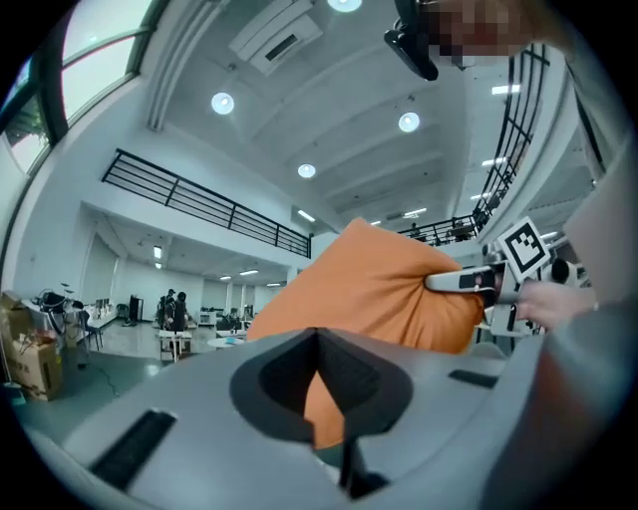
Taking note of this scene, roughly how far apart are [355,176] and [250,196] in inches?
169.61

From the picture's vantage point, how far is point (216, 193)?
3107mm

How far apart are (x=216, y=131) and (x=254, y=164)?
1.518 metres

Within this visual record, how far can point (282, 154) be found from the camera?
185.02 inches

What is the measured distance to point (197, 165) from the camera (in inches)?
109.08

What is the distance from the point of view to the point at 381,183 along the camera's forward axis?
20.118ft

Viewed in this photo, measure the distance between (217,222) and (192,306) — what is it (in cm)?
545.8

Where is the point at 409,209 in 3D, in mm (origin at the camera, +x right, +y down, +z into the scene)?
(5183, -2626, 7684)

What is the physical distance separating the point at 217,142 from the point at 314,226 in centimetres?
625.0

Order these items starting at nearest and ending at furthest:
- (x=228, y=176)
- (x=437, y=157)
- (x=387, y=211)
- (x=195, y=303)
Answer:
1. (x=228, y=176)
2. (x=437, y=157)
3. (x=195, y=303)
4. (x=387, y=211)

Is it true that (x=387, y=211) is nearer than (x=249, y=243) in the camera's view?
No

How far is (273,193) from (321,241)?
2.378m

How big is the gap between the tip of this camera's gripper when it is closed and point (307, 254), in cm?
565.9

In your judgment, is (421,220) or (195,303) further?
(421,220)

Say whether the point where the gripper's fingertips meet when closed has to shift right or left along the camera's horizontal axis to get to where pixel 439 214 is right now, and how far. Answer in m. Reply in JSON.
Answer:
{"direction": "right", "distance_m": 7.139}

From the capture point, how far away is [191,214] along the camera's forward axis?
262.4 cm

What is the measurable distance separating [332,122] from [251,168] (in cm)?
285.3

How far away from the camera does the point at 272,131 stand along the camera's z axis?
12.573 ft

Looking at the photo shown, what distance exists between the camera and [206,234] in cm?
275.2

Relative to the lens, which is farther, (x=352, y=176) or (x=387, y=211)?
(x=387, y=211)

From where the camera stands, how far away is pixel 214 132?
9.837ft

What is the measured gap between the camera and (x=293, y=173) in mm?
5572

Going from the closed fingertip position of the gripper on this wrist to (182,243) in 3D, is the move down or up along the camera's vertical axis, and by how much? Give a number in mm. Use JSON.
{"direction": "up", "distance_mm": 360}

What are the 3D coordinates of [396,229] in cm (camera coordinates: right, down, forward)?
(497.6, -165.8, 897.7)

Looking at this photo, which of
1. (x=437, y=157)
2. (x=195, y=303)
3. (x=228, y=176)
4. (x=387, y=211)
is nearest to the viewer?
(x=228, y=176)

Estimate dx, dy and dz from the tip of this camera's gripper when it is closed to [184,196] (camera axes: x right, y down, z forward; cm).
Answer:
(-291.5, -133.0, 239.5)

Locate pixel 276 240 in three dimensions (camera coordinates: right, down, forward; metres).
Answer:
(-1.304, -0.458, 4.542)
